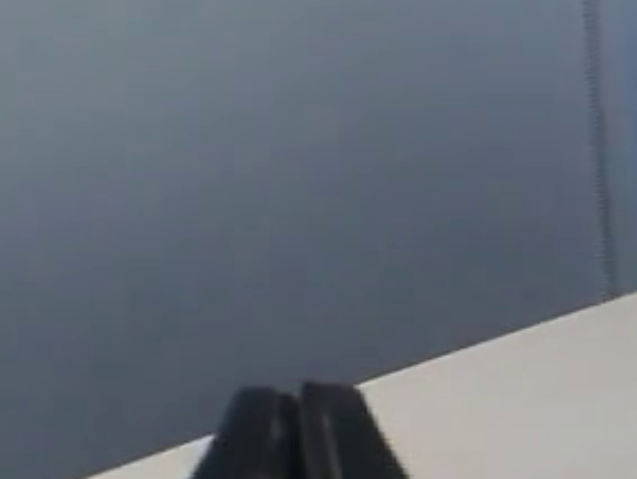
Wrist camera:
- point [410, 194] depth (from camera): 38.3 inches
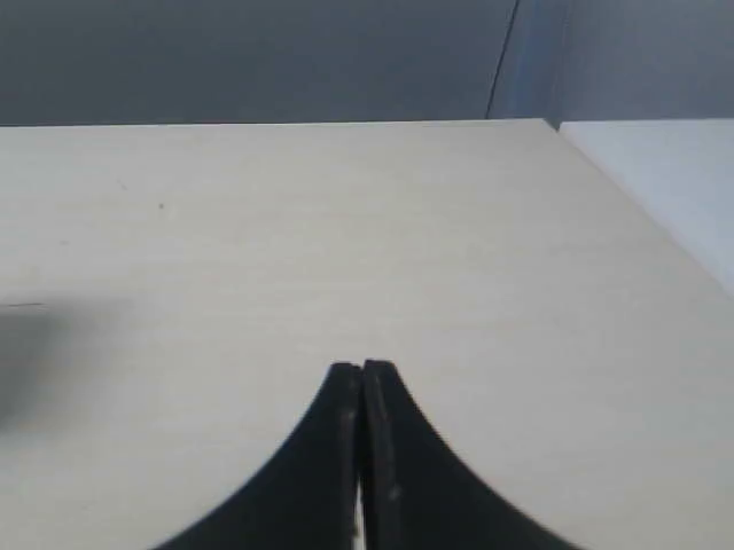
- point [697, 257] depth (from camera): 18.9 inches
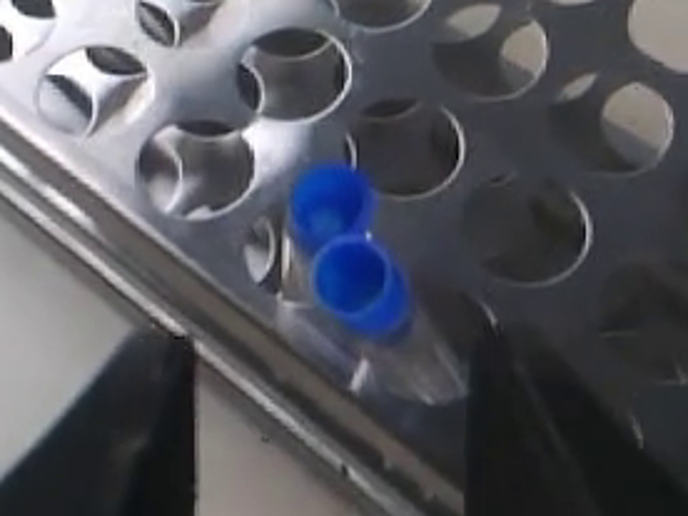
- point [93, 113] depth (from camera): 8.8 inches
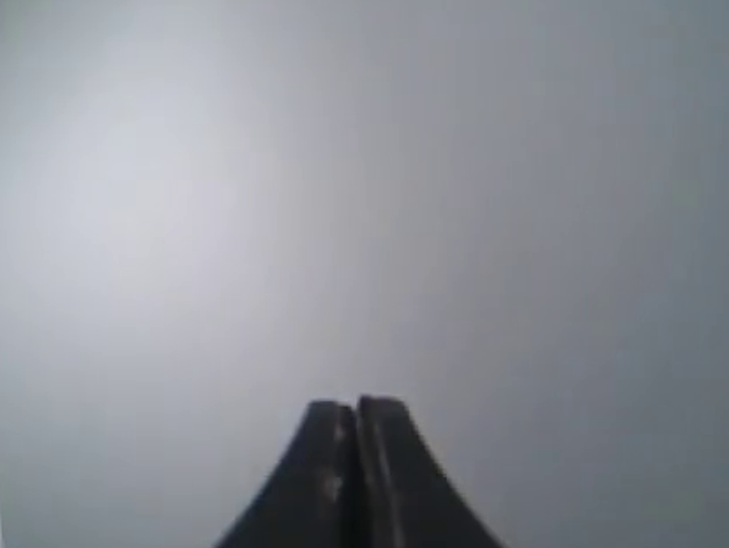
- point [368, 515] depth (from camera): 3.7 inches
